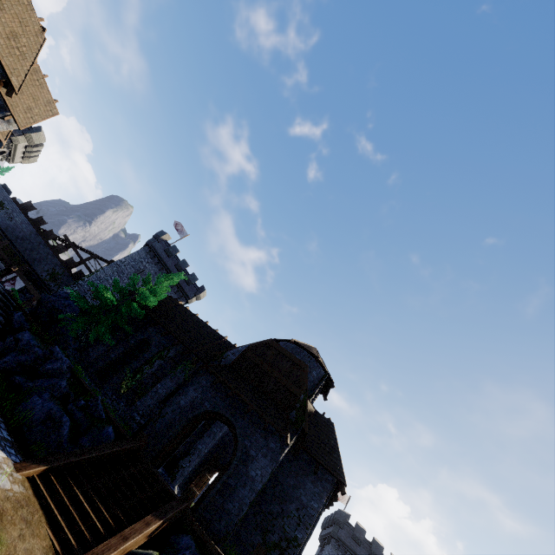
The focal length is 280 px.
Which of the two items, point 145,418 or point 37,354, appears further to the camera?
point 145,418

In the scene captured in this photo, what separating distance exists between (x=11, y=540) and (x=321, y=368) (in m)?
18.2

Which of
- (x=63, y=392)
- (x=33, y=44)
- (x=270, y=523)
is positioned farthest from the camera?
(x=33, y=44)

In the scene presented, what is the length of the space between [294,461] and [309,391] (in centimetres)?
500

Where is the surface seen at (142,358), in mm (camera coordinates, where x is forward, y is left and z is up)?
(20000, 9719, -5844)

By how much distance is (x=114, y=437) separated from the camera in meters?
11.3

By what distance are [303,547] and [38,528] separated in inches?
503

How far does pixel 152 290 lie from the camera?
2069 centimetres

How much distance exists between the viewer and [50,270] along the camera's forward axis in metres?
34.6

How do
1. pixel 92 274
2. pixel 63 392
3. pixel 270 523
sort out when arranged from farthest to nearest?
pixel 92 274
pixel 270 523
pixel 63 392

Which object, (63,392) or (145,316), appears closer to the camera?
(63,392)

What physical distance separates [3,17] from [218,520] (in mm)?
26178

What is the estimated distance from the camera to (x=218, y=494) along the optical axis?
1238cm

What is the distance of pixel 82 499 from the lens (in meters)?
7.82

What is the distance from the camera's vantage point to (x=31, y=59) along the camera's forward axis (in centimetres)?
1575

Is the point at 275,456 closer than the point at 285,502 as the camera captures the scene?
Yes

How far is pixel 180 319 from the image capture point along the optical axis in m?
23.4

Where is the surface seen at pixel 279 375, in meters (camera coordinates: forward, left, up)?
(16.59, -0.13, -5.83)

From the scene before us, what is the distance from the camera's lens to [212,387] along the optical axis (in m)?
15.8

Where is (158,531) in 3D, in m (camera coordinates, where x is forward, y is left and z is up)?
(8.79, 3.78, -8.03)

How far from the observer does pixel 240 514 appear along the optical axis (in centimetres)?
1190

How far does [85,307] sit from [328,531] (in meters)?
47.0

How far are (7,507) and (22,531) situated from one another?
1.95 ft
